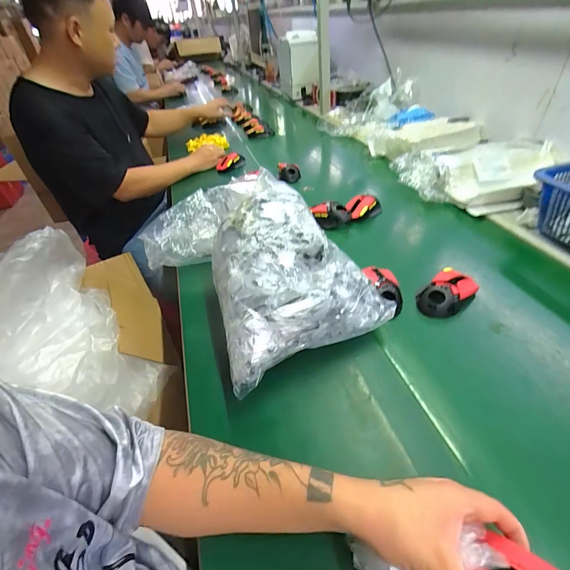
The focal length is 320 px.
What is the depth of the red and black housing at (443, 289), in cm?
55.2
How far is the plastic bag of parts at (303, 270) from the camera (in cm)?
51.9
